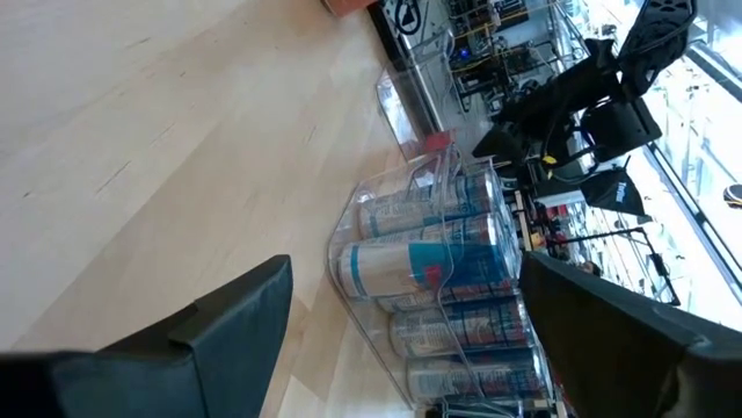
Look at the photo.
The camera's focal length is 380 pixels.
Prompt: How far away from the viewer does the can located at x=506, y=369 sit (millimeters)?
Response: It's 350 millimeters away.

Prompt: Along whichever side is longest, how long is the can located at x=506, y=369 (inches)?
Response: It measures roughly 5.2 inches.

